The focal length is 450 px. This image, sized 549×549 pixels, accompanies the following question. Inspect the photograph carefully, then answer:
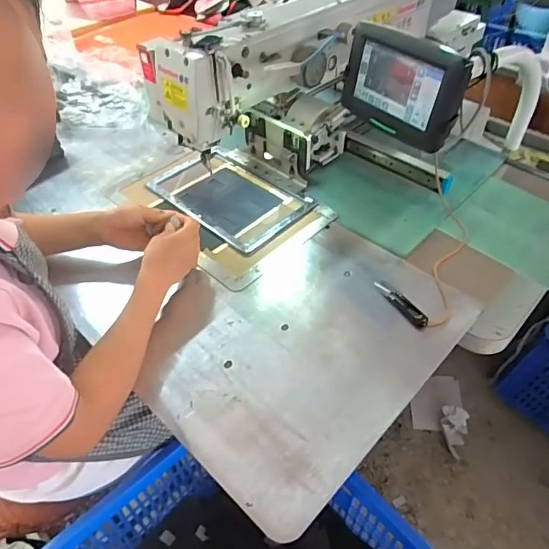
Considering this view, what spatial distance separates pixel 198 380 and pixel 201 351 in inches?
1.90

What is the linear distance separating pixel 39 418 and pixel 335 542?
2.161 feet

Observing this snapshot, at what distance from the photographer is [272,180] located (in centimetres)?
91.5

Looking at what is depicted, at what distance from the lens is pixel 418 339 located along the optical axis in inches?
25.16

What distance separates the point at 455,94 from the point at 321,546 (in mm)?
829

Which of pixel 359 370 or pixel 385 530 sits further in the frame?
pixel 385 530

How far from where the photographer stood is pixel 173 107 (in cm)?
79.7

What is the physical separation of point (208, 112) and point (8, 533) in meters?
0.758

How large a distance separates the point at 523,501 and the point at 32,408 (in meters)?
1.405

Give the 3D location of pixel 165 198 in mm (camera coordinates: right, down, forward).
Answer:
(-214, -149, 881)

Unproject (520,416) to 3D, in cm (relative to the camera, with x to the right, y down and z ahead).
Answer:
(80.4, 46.2, 146.0)

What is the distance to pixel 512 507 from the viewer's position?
1310 mm

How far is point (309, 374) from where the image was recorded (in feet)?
1.987

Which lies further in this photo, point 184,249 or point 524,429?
point 524,429

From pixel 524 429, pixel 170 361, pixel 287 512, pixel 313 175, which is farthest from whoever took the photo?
pixel 524 429

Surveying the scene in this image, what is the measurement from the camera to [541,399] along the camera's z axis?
1.378m

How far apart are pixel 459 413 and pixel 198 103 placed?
1.237 m

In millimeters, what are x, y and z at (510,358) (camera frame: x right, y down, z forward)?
(769, 274, 1456)

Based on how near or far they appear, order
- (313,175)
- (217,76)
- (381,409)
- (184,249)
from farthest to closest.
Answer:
(313,175) → (217,76) → (184,249) → (381,409)

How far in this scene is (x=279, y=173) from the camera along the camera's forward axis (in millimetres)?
925

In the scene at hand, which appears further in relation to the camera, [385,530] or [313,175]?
[313,175]

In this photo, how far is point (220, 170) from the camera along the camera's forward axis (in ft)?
3.074

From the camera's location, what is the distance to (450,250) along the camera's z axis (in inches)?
30.46
